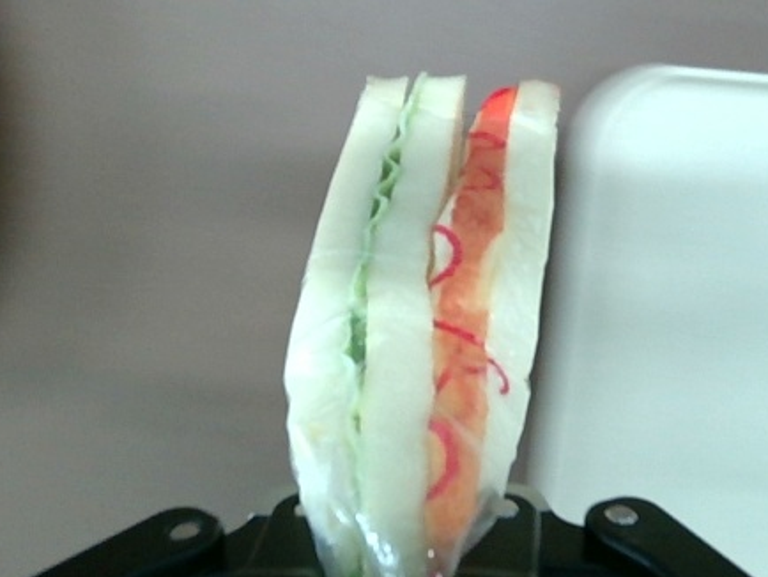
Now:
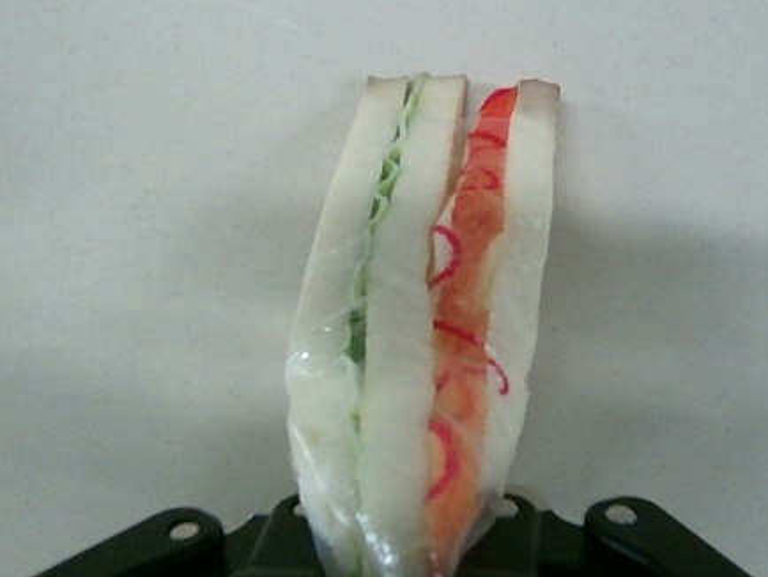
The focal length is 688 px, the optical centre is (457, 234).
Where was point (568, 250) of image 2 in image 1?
out of view
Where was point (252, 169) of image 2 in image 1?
out of view
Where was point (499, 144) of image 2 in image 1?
moved
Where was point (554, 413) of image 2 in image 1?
out of view
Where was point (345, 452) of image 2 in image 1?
moved
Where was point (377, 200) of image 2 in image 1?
moved
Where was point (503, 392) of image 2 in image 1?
moved
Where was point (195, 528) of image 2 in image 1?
on the gripper
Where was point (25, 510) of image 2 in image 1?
hidden
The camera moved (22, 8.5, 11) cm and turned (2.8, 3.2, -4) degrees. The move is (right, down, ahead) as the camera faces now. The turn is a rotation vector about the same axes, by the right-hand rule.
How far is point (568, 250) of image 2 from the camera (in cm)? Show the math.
Same point in image 1: out of view, so can't triangulate
Estimated depth ≈ 19.7 cm
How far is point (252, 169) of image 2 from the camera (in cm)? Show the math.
Same point in image 1: out of view, so can't triangulate
Estimated depth ≈ 19.3 cm
